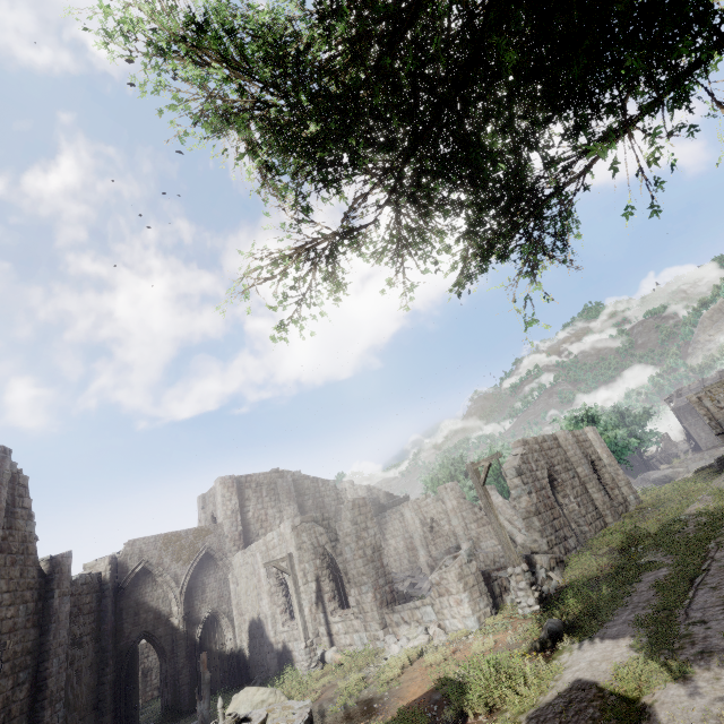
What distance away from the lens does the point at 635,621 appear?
774 centimetres

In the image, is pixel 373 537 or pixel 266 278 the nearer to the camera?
pixel 266 278

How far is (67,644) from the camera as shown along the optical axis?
1664 centimetres

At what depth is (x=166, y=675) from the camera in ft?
68.8

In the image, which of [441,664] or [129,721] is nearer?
[441,664]

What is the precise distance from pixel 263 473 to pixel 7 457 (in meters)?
18.4

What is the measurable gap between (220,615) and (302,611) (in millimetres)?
11964

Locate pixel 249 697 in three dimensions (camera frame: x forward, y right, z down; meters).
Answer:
(11.73, -3.65, 10.87)

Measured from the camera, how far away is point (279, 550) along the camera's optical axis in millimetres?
21500

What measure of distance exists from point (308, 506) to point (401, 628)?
20475mm

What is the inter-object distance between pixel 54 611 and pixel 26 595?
1624mm

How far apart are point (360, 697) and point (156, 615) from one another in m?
18.8

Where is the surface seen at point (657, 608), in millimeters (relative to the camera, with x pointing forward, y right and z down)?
(8172, 6678, 5554)

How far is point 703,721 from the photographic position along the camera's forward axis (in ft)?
14.9

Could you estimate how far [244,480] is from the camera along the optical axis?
30.4 m

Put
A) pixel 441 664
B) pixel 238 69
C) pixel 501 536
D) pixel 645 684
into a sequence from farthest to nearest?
pixel 501 536, pixel 441 664, pixel 645 684, pixel 238 69

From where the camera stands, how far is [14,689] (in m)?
13.9

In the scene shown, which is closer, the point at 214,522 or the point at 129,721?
the point at 129,721

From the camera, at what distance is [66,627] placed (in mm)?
16812

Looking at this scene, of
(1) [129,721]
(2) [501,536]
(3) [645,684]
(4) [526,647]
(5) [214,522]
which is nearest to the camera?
(3) [645,684]

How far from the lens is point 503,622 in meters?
11.4

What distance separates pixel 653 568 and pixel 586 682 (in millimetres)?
6670

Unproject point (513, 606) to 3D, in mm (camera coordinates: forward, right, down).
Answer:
(12570, 5244, 8505)
